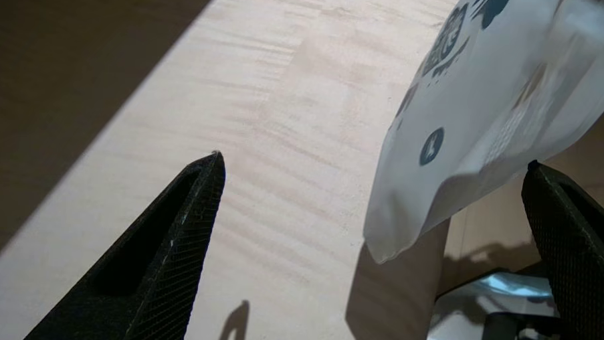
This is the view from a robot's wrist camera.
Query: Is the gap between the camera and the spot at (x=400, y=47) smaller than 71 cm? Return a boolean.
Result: True
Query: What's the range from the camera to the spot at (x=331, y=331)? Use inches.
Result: Approximately 8.0 in.
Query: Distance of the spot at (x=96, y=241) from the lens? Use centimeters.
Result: Approximately 22.7 cm.
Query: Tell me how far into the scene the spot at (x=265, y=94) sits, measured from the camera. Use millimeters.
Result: Approximately 290 mm.
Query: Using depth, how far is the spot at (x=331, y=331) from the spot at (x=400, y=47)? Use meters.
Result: Approximately 0.212 m.
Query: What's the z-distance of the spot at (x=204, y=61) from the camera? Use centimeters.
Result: Approximately 30.7 cm.
